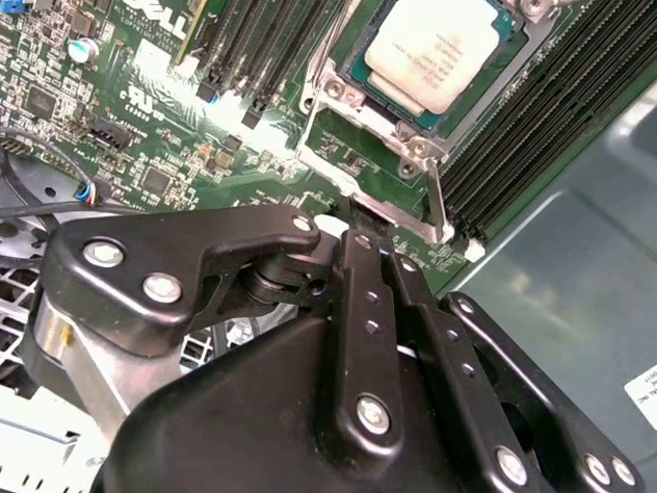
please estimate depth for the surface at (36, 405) 18 cm
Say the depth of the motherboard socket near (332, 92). 18 cm
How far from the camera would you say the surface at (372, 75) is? 17 cm
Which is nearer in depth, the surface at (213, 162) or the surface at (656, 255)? The surface at (656, 255)
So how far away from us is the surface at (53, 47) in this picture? 17 cm
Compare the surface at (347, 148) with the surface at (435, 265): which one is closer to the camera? The surface at (347, 148)
